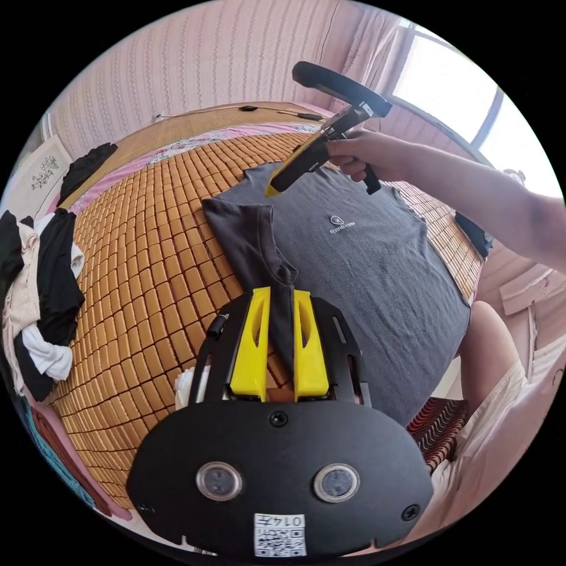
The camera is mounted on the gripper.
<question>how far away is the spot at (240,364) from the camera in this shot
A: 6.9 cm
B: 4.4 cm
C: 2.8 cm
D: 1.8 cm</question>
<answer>A</answer>
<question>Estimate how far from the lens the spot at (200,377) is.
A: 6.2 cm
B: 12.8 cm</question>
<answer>A</answer>
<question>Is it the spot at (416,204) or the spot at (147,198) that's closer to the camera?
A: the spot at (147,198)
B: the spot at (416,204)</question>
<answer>A</answer>
